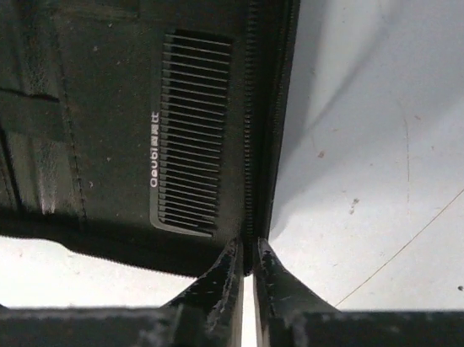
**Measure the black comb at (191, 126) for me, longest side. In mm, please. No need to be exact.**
80 mm

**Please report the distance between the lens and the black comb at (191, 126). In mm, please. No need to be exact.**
137 mm

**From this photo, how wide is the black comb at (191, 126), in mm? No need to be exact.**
26 mm

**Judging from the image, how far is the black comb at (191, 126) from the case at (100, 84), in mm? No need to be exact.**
38 mm

